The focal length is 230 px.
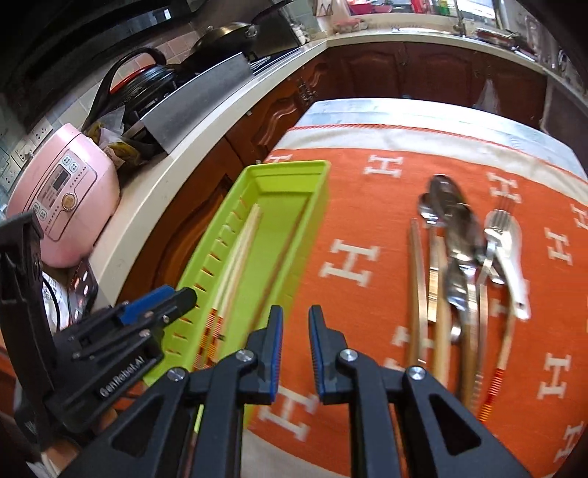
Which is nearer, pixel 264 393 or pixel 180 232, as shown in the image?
pixel 264 393

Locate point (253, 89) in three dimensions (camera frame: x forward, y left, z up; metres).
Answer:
(0.397, 0.091, 0.363)

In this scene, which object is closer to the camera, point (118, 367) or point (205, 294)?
point (118, 367)

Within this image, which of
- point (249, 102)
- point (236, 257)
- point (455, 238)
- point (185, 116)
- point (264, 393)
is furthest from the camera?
point (249, 102)

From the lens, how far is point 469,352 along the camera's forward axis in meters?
0.13

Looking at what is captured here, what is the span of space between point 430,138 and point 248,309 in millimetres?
352

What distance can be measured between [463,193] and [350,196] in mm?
146

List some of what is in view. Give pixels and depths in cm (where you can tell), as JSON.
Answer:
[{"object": "orange cloth", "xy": [353, 265], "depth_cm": 21.5}, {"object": "white spoon", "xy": [511, 265]}, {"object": "pink rice cooker", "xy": [69, 206]}]

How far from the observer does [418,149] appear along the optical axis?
0.26 m

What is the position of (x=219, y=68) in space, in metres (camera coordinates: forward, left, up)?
(0.358, 0.170, 0.417)

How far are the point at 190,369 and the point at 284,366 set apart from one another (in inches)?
4.51

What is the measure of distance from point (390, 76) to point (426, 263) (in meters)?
1.02

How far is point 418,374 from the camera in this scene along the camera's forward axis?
0.201 ft

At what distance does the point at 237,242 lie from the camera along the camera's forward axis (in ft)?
0.92

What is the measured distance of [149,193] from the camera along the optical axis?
0.27 meters

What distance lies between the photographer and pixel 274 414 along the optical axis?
0.16 meters

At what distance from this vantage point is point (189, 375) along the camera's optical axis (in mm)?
64

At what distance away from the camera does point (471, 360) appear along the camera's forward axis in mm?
122
